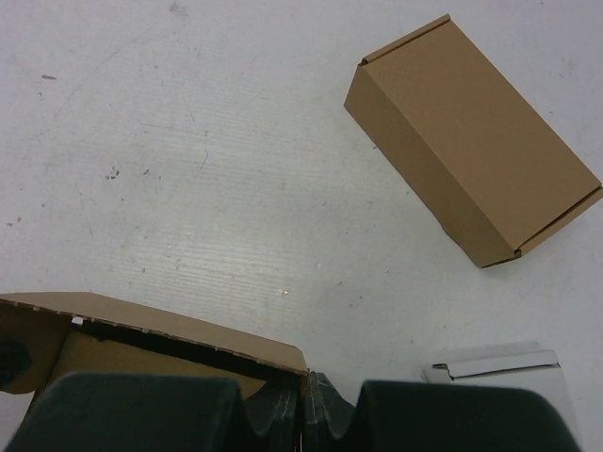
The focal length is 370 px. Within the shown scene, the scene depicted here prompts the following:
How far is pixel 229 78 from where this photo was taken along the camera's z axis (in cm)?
32.6

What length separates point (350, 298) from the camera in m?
0.28

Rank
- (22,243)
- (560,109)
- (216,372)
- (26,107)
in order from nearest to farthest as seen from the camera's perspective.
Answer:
(216,372) < (22,243) < (26,107) < (560,109)

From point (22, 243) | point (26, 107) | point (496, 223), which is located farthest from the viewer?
point (26, 107)

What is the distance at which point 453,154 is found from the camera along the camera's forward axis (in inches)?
10.19

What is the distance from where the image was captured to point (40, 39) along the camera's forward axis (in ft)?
1.07

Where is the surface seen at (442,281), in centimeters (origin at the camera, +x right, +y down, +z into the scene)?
(11.0, 4.3, 28.4)

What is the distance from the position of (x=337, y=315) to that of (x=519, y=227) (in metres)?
0.14

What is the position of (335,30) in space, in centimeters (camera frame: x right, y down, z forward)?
(3.4, -18.4, 34.9)

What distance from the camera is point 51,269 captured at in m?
0.27

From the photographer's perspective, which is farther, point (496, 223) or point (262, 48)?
point (262, 48)

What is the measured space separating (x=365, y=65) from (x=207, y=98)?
0.444 feet

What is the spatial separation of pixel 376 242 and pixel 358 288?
39 mm

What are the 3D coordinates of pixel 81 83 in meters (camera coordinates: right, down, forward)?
(-0.188, -0.122, 0.315)

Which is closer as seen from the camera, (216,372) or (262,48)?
(216,372)

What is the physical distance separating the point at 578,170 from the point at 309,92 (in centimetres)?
21.6

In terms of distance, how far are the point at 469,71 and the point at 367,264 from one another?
0.17 metres

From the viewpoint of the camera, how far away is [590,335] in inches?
10.97

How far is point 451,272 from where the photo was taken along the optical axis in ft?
0.94

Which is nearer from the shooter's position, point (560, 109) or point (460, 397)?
point (460, 397)

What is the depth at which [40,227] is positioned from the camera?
0.28m

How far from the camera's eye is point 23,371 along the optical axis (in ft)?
0.44

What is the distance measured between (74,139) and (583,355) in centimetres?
43.0
